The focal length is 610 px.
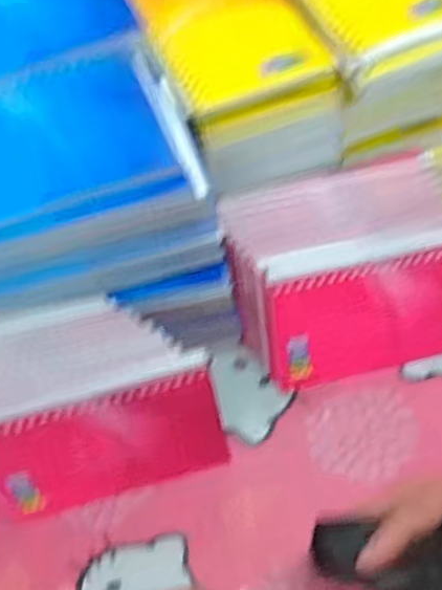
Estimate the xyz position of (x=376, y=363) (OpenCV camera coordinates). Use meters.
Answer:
(0.100, 0.045, 0.391)

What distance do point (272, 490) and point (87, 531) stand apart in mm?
111

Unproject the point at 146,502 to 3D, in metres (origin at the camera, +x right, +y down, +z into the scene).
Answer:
(-0.045, 0.123, 0.349)

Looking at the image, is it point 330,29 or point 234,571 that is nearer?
point 234,571

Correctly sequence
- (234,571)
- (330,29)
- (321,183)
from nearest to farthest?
(234,571) → (330,29) → (321,183)

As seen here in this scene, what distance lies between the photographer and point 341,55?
34.8 cm

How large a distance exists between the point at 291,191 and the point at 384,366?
0.123m

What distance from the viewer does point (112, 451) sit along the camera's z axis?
0.329 meters

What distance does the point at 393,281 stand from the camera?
364 millimetres

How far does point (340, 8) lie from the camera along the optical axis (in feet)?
1.176

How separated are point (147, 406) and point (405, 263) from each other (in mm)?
168

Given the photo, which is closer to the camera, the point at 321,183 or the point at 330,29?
the point at 330,29

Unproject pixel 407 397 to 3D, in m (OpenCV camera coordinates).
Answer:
(0.118, 0.065, 0.378)

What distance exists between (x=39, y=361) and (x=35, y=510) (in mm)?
89

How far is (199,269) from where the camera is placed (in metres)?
0.351

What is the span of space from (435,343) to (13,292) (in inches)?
9.95

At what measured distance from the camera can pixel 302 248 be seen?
35.8cm

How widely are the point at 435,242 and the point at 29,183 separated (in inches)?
8.55

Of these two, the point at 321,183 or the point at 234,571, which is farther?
the point at 321,183

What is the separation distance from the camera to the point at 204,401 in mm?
328

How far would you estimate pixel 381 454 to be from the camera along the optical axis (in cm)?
35.5

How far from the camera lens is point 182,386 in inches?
12.66

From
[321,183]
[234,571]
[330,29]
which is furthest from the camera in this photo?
[321,183]
